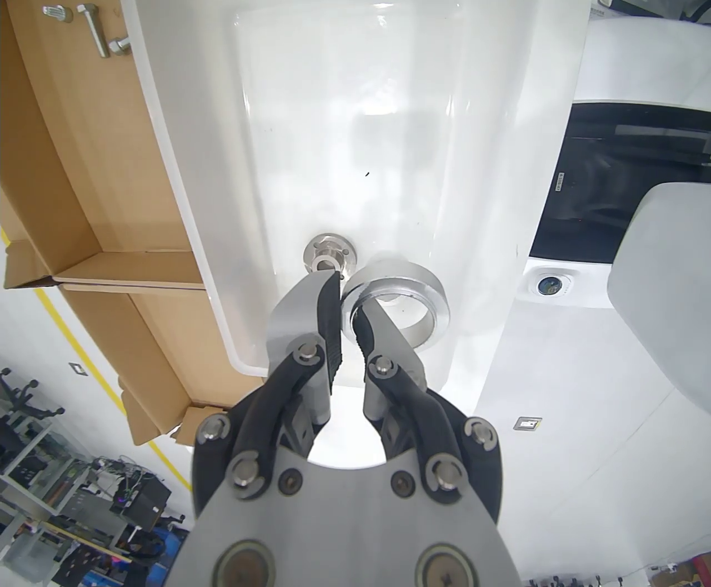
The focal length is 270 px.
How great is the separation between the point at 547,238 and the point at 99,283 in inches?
31.76

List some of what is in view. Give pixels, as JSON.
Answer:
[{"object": "metal ring", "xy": [422, 301]}, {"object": "clear tray", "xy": [200, 168]}]

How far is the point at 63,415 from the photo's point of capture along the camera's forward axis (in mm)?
2438

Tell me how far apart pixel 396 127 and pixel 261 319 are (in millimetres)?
224

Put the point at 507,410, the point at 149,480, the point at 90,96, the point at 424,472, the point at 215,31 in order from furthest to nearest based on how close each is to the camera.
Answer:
1. the point at 149,480
2. the point at 507,410
3. the point at 90,96
4. the point at 215,31
5. the point at 424,472

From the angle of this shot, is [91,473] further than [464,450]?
Yes

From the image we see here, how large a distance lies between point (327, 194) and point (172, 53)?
0.467 feet

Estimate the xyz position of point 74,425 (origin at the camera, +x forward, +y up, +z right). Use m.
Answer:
(2.526, -1.327, -2.830)

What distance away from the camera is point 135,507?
2.703 metres

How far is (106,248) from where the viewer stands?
0.325 metres

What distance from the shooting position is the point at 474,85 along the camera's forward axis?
188 mm

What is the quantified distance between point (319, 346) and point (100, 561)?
15.937 ft

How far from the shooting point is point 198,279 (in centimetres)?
24.9

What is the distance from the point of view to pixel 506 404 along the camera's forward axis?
4.343ft

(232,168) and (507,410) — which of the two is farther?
(507,410)

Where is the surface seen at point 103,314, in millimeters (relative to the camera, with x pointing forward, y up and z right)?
(337, -23, -325)

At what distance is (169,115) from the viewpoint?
0.149 m

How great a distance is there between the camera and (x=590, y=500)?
1.881 m
